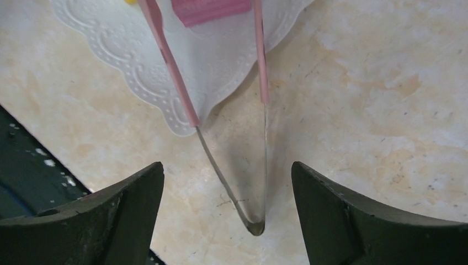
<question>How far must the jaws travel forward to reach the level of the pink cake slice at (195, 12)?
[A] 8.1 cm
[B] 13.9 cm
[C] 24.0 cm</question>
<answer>B</answer>
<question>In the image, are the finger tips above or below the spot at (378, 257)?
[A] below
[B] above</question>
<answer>B</answer>
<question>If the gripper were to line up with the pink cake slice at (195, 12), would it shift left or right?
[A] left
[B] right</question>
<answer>A</answer>
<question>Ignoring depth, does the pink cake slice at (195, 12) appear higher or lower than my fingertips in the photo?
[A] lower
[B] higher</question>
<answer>B</answer>
